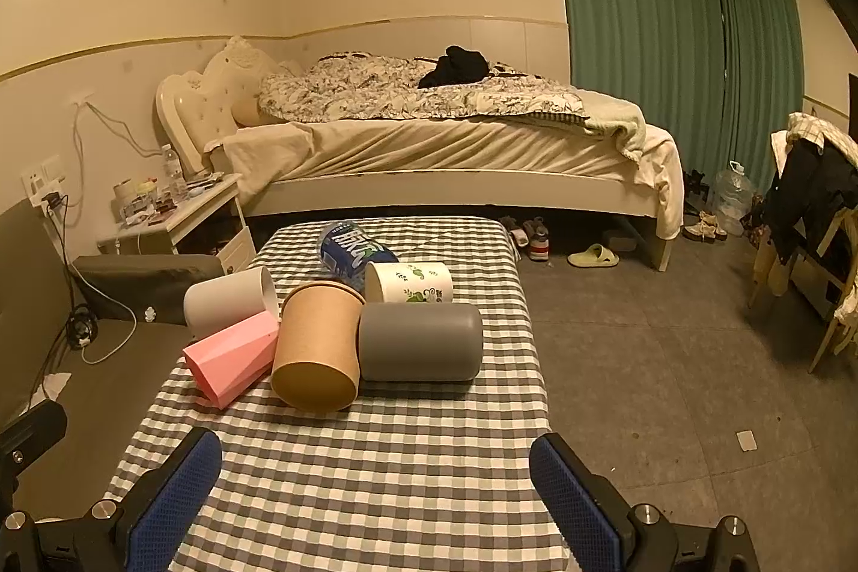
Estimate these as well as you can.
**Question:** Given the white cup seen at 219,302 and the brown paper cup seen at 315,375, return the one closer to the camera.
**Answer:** The brown paper cup

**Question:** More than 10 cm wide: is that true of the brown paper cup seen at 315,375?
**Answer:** No

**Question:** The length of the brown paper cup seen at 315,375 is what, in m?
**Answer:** 0.116 m

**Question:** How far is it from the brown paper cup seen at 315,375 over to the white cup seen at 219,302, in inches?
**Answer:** 6.7 in

